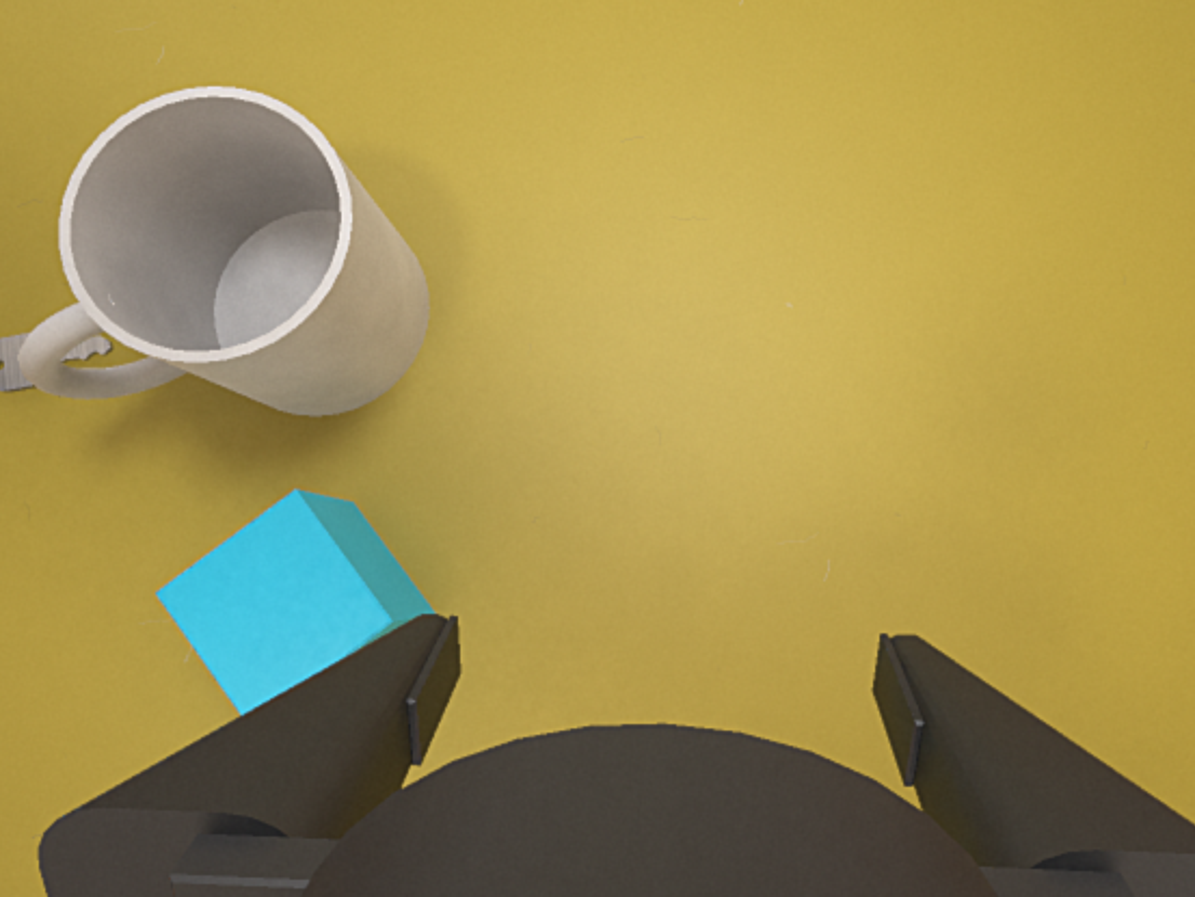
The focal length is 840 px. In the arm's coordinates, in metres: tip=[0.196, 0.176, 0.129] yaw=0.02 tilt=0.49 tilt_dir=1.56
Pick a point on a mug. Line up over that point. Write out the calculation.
Mug: pixel (230, 260)
Going straight down, the gripper lands at: (662, 607)
Gap right in the image ≈ -0.167 m
Gap up in the image ≈ 0.120 m
Image right, in the arm's axes = (cos(yaw), sin(yaw)) = (cos(0.02), sin(0.02)) = (1.000, 0.020)
Image up, in the arm's axes = (-sin(yaw), cos(yaw)) = (-0.020, 1.000)
Move = gap right × image right + gap up × image up = -0.167 × (1.000, 0.020) + 0.120 × (-0.020, 1.000) = (-0.169, 0.117) m
New position = tip + move = (0.196, 0.176) + (-0.169, 0.117) = (0.027, 0.293) m
Distance to move = √((-0.169)² + 0.117²) = 0.206 m
Lined up already (within 0.02 m)? 0.206 ≥ 0.02, so no
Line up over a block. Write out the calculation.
Block: pixel (290, 597)
Going straight down, the gripper lands at: (662, 607)
Gap right in the image ≈ -0.111 m
Gap up in the image ≈ 0.000 m
Image right, in the arm's axes = (cos(yaw), sin(yaw)) = (cos(0.02), sin(0.02)) = (1.000, 0.020)
Image up, in the arm's axes = (-sin(yaw), cos(yaw)) = (-0.020, 1.000)
Move = gap right × image right + gap up × image up = -0.111 × (1.000, 0.020) + 0.000 × (-0.020, 1.000) = (-0.111, -0.002) m
New position = tip + move = (0.196, 0.176) + (-0.111, -0.002) = (0.085, 0.174) m
Distance to move = √((-0.111)² + (-0.002)²) = 0.111 m
Lined up already (within 0.02 m)? 0.111 ≥ 0.02, so no
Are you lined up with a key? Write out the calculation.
Key: pixel (11, 372)
Going straight down, the gripper lands at: (662, 607)
Gap right in the image ≈ -0.241 m
Gap up in the image ≈ 0.074 m
Image right, in the arm's axes = (cos(yaw), sin(yaw)) = (cos(0.02), sin(0.02)) = (1.000, 0.020)
Image up, in the arm's axes = (-sin(yaw), cos(yaw)) = (-0.020, 1.000)
Move = gap right × image right + gap up × image up = -0.241 × (1.000, 0.020) + 0.074 × (-0.020, 1.000) = (-0.242, 0.069) m
New position = tip + move = (0.196, 0.176) + (-0.242, 0.069) = (-0.046, 0.245) m
Distance to move = √((-0.242)² + 0.069²) = 0.252 m
Lined up (within 0.02 m)? 0.252 ≥ 0.02, so no
